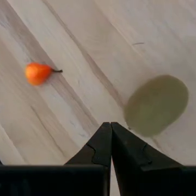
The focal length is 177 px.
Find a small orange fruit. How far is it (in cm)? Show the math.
Position in the image: (38, 73)
Endpoints: (40, 84), (44, 64)
Apparent size = √((44 − 40)² + (84 − 64)²) = 20 px
Real size ≈ 2.8 cm
Distance from the camera = focal length × real size ÷ apparent size = 177 × 2.8 ÷ 20 = 24.8 cm
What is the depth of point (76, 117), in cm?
24.8
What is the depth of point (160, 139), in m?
0.215
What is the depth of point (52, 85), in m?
0.256
